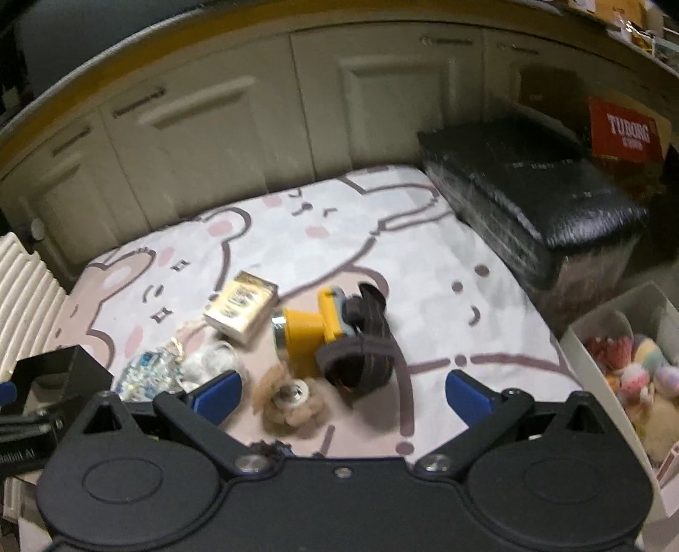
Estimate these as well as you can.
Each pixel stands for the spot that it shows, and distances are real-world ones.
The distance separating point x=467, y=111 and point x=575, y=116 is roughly 33 cm.
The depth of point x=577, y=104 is 50 cm.
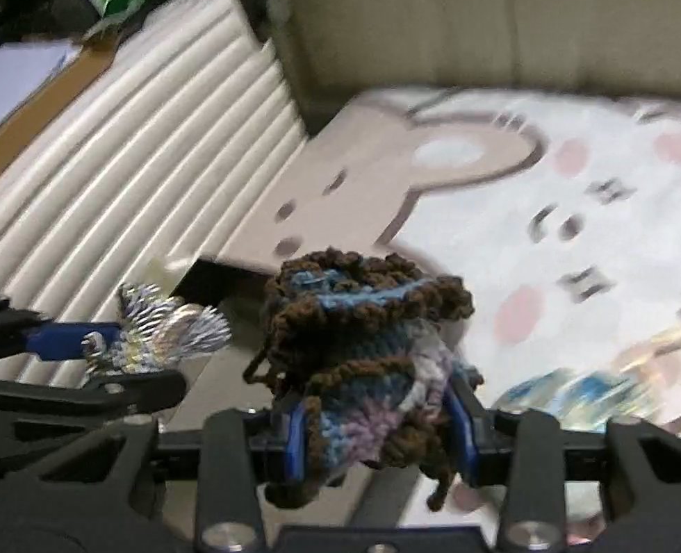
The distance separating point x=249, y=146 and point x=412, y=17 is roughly 22 cm.
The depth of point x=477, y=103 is 50 cm.
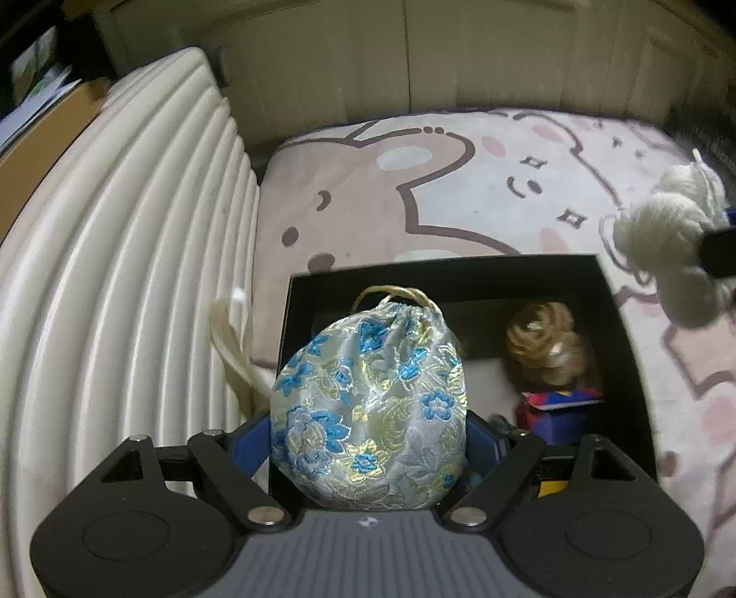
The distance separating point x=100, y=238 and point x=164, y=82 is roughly 14 cm.
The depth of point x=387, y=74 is 36 cm.
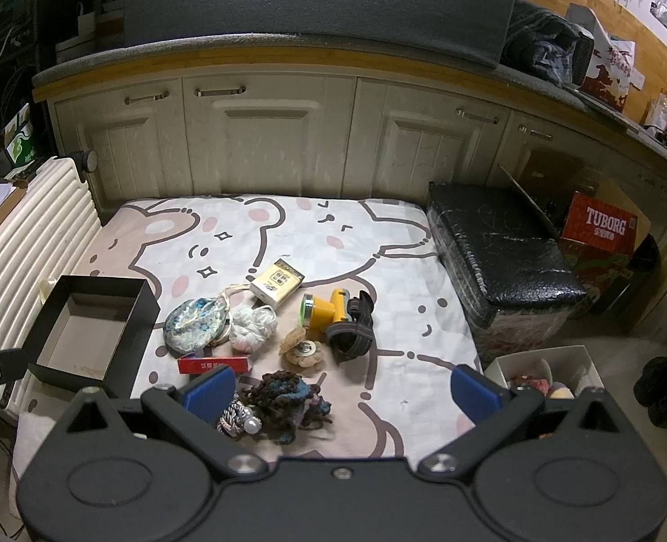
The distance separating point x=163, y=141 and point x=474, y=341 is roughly 76 cm.
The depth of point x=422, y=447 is 37 cm.
